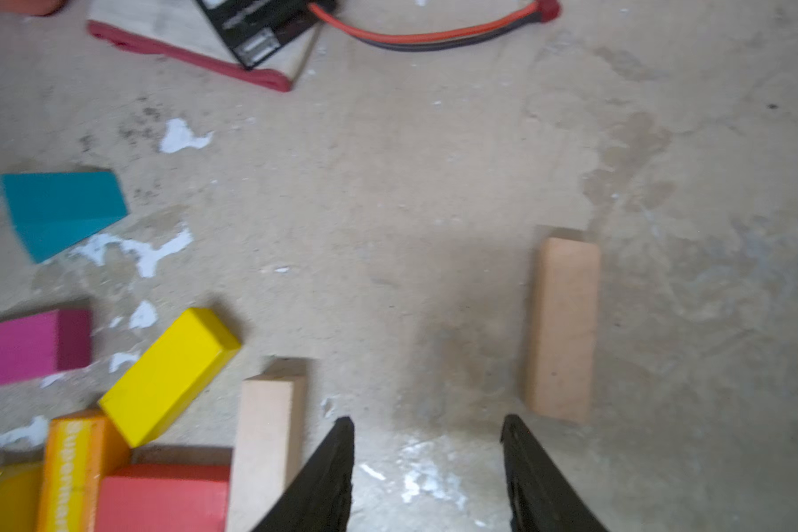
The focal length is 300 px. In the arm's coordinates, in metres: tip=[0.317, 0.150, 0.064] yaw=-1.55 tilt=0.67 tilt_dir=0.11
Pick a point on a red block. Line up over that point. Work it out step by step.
Red block: at (152, 497)
Where the gripper would land: (431, 397)
Offset right in the picture ≈ -0.125 m
Offset up in the picture ≈ -0.037 m
Picture right, in the arm's axes = (cos(yaw), sin(yaw)) = (cos(-1.55), sin(-1.55)) = (0.021, -1.000)
Picture up, in the arm's axes = (-sin(yaw), cos(yaw)) = (1.000, 0.021)
Move = offset right × picture right + offset up × picture up = -0.125 × (0.021, -1.000) + (-0.037) × (1.000, 0.021) = (-0.040, 0.124) m
New position = tip + move = (0.317, 0.150) + (-0.040, 0.124) = (0.277, 0.274) m
Distance to move = √((-0.040)² + 0.124²) = 0.130 m
Lined up before moving (within 0.02 m)? 0.130 ≥ 0.02, so no
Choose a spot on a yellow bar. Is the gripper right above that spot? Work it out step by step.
Yellow bar: at (197, 345)
Where the gripper would land: (431, 397)
Offset right in the picture ≈ -0.111 m
Offset up in the picture ≈ 0.024 m
Picture right, in the arm's axes = (cos(yaw), sin(yaw)) = (cos(-1.55), sin(-1.55)) = (0.021, -1.000)
Picture up, in the arm's axes = (-sin(yaw), cos(yaw)) = (1.000, 0.021)
Move = offset right × picture right + offset up × picture up = -0.111 × (0.021, -1.000) + 0.024 × (1.000, 0.021) = (0.022, 0.112) m
New position = tip + move = (0.317, 0.150) + (0.022, 0.112) = (0.339, 0.262) m
Distance to move = √(0.022² + 0.112²) = 0.114 m
Lined up (within 0.02 m)? 0.114 ≥ 0.02, so no
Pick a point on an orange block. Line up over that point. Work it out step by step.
Orange block: at (87, 449)
Where the gripper would land: (431, 397)
Offset right in the picture ≈ -0.158 m
Offset up in the picture ≈ -0.019 m
Picture right, in the arm's axes = (cos(yaw), sin(yaw)) = (cos(-1.55), sin(-1.55)) = (0.021, -1.000)
Picture up, in the arm's axes = (-sin(yaw), cos(yaw)) = (1.000, 0.021)
Move = offset right × picture right + offset up × picture up = -0.158 × (0.021, -1.000) + (-0.019) × (1.000, 0.021) = (-0.022, 0.158) m
New position = tip + move = (0.317, 0.150) + (-0.022, 0.158) = (0.295, 0.308) m
Distance to move = √((-0.022)² + 0.158²) = 0.160 m
Lined up before moving (within 0.02 m)? 0.160 ≥ 0.02, so no
